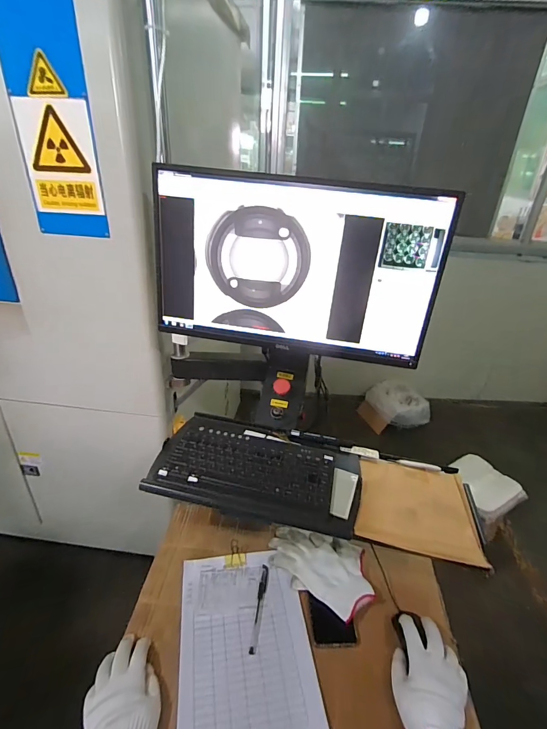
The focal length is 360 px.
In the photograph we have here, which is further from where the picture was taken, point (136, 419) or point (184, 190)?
point (136, 419)

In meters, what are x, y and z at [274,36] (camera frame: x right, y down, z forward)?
(0.003, -1.412, 1.555)

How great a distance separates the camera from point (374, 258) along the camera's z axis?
0.662m

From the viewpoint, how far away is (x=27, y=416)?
1152 millimetres

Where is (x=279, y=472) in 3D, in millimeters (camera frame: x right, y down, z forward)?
(12, 200, 667)

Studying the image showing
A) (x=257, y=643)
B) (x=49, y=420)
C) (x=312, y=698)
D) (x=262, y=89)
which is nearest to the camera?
(x=312, y=698)

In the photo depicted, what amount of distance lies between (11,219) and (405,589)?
1.120 meters

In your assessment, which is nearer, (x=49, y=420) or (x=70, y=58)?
(x=70, y=58)

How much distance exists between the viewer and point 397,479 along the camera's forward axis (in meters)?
0.715

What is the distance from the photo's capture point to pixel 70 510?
1.272 metres

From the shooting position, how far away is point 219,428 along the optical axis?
2.508ft

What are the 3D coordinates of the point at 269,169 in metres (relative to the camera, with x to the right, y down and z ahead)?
(-0.022, -0.958, 1.770)

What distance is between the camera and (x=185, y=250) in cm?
71.0

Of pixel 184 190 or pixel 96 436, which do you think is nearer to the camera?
pixel 184 190

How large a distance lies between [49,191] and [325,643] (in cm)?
100.4

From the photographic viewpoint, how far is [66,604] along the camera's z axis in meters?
1.268

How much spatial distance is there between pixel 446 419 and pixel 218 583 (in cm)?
184.1

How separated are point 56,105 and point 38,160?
0.112 metres

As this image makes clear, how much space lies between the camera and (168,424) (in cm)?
102.3

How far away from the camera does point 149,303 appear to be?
84.0 centimetres

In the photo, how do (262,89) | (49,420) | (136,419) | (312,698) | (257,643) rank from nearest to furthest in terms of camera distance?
(312,698) → (257,643) → (49,420) → (136,419) → (262,89)

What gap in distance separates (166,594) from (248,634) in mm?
170

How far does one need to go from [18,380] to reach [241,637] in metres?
0.968
